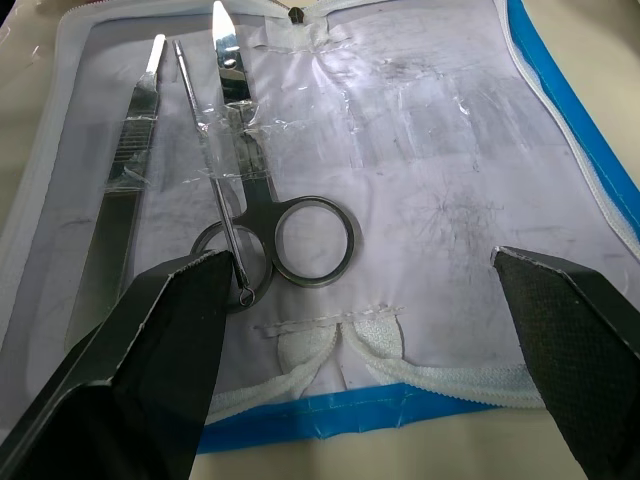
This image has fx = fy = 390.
- I'd like the distance from the camera to the blue surgical instrument pack near (x=560, y=120). (Unit: centimetres) Leave out the unit.
= 12.5
- Would you say point (x=32, y=66) is behind point (x=327, y=290), depth-wise, from the camera's view?
= yes
- Can you tell if point (x=621, y=218) is more than 6 centimetres away from the camera?
= yes
- Which lies at the greater depth: point (x=511, y=386) or point (x=84, y=203)?
= point (x=84, y=203)
- Determine the distance from point (x=511, y=386) to the blue surgical instrument pack near (x=560, y=120). (Unit: centimetres) Leave out the unit.
= 8.7
- How distant is point (x=327, y=290) from point (x=294, y=314) in centimetres? Leave out the unit.
= 1.1
- If I'm looking through this camera, how far away is point (x=357, y=416) in centimetres? Leave out the unit.
= 8.7
- If I'm looking through this camera, how far away is point (x=294, y=314) in centimetres? Leave out the unit.
= 10.1
